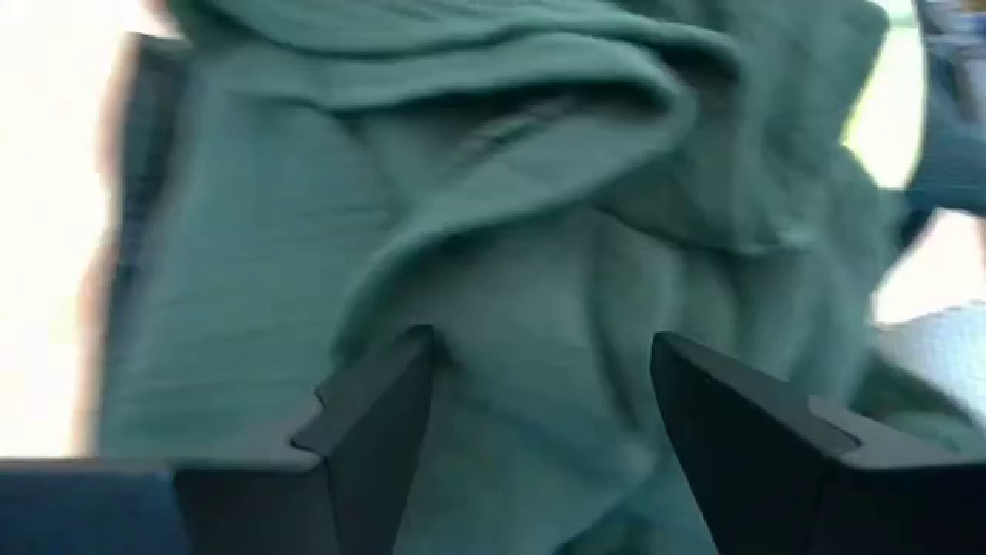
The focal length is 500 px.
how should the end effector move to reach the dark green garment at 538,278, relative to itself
Left 0 mm, then up 18 mm, then forward 7 mm.
